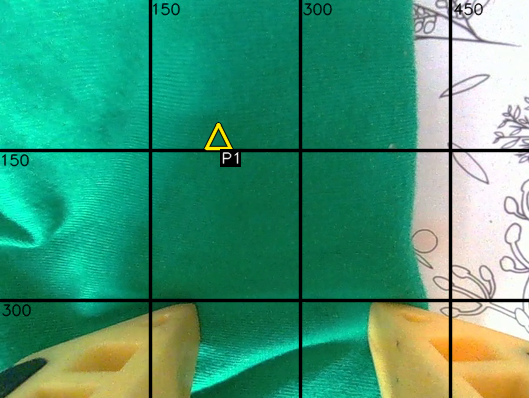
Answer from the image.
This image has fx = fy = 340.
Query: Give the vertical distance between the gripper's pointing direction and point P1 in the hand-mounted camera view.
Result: About 4.8 cm up.
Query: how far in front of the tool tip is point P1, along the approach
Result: Approximately 1.2 cm.
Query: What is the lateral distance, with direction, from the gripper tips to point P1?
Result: My estimate is 1.7 cm left.
